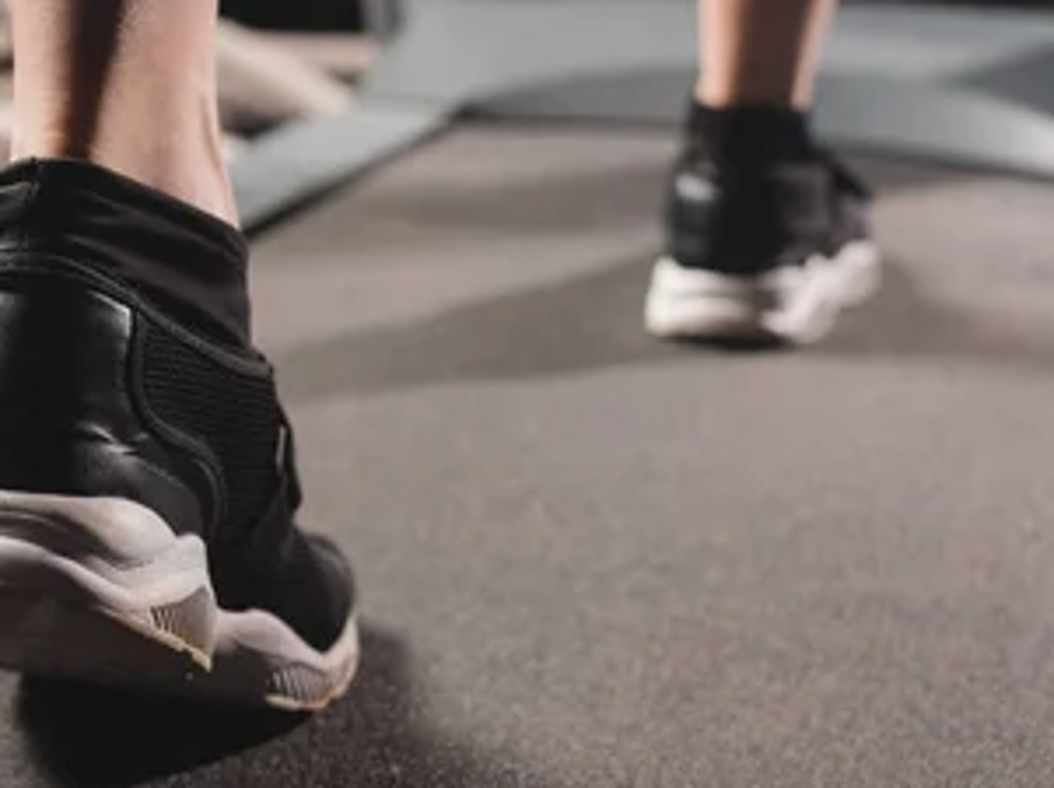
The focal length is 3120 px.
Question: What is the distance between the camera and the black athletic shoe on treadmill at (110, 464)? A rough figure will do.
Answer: 96 cm.

